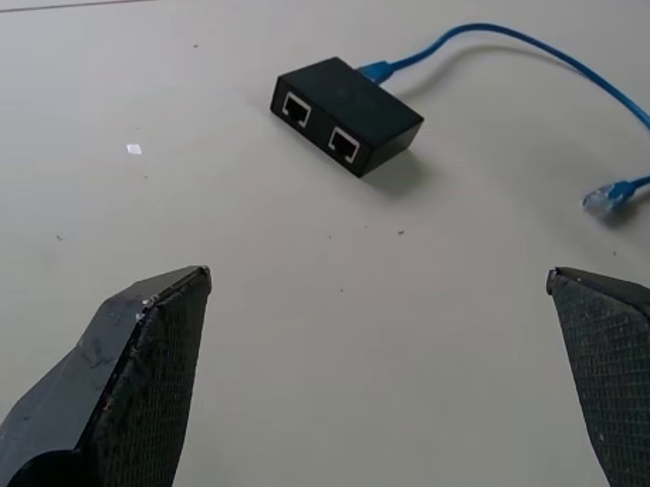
| the small black box @ (327, 100) grip opening | 62 mm |
| the small black box @ (327, 100) depth value | 250 mm |
